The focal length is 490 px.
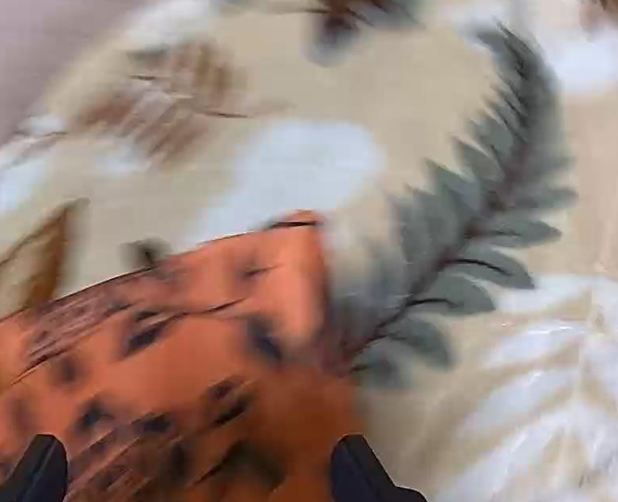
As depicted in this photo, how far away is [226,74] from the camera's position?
31.4 centimetres

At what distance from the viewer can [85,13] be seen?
336mm

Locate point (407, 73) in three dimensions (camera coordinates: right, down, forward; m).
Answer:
(0.060, -0.100, 0.264)

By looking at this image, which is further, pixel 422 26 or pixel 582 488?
pixel 422 26

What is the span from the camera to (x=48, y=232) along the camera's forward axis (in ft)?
0.95

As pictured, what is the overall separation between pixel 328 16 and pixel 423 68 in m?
0.09

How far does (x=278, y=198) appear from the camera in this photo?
245mm

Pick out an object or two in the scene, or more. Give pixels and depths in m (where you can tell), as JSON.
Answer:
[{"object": "leaf-patterned blanket", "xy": [462, 163], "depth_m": 0.219}, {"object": "garment", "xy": [183, 466]}]

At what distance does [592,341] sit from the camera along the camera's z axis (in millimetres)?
157

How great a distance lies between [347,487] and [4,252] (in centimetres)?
29.9

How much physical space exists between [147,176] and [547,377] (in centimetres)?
24.3

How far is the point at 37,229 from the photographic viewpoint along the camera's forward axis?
0.29m

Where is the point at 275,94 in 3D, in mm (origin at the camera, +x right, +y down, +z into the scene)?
(-17, -97, 294)

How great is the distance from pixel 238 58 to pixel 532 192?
21.2 cm

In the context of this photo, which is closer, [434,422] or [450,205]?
[434,422]

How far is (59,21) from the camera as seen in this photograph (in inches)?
13.14

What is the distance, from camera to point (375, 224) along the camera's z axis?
218 mm

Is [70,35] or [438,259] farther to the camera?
[70,35]
